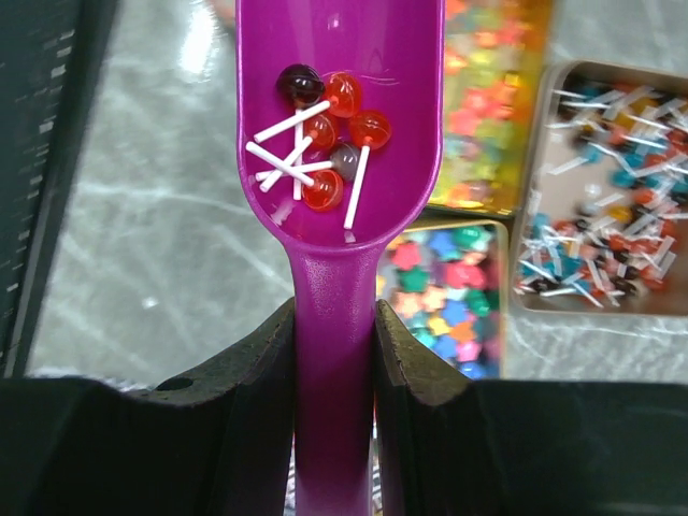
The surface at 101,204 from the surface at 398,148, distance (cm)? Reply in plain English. The direct distance between the surface at 101,204 and the surface at 398,148 works out to 27.2 centimetres.
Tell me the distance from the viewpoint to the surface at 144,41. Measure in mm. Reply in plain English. In this image, the depth of the surface at 144,41 is roughly 290 millimetres.
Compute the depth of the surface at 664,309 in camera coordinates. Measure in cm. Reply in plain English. From the lens, the surface at 664,309 is about 35.9 centimetres away.
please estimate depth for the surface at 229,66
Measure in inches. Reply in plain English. The surface at 229,66 has a depth from the camera of 11.9 inches.
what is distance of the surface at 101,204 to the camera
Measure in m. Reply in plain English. The camera sees the surface at 101,204 at a depth of 0.310 metres.
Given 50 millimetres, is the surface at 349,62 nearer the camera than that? no
